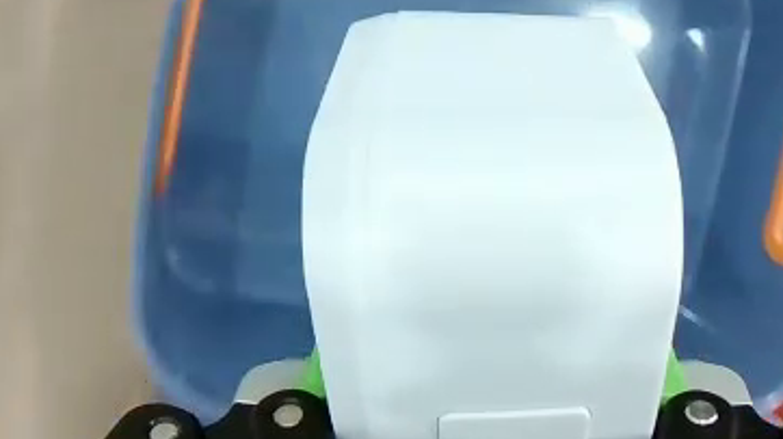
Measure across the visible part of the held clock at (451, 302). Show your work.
Real size ≈ 4.4 cm
Opposite edges: (308, 302), (675, 302)
Apparent size = 675 − 308 = 367 px
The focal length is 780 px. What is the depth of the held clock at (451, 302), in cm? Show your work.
Distance = focal length × real size ÷ apparent size = 780 × 4.4 ÷ 367 = 9.4 cm
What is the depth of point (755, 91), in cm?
36.8
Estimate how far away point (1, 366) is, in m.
0.273
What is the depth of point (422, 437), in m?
0.098
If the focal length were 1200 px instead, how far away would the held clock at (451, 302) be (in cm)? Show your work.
Distance = focal length × real size ÷ apparent size = 1200 × 4.4 ÷ 367 = 14.4 cm
